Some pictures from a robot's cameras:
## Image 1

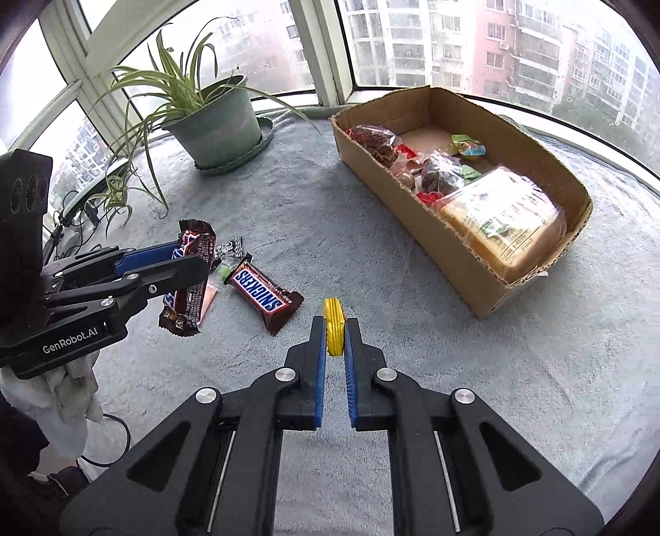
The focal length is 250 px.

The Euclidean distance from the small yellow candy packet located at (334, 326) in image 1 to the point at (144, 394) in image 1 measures 25.3 centimeters.
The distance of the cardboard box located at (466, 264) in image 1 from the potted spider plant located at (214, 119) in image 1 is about 33.7 centimeters.
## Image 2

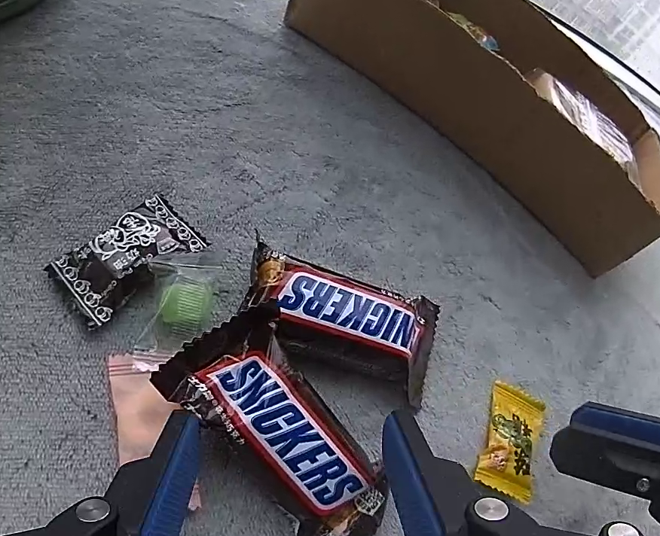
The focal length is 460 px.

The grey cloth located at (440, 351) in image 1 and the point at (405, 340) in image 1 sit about 2.9 centimeters from each other.
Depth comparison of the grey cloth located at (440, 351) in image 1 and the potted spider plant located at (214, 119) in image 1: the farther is the potted spider plant.
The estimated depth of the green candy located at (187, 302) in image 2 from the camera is 13.3 centimeters.
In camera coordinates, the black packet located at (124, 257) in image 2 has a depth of 13.3 centimeters.
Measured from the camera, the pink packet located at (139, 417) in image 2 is 11.9 centimeters away.
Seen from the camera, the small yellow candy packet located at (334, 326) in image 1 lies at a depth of 11.7 centimeters.
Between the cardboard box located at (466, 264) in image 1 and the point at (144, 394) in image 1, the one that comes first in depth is the cardboard box located at (466, 264) in image 1.
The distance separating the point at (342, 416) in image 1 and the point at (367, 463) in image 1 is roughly 4.4 centimeters.
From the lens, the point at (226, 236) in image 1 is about 28.0 centimeters away.
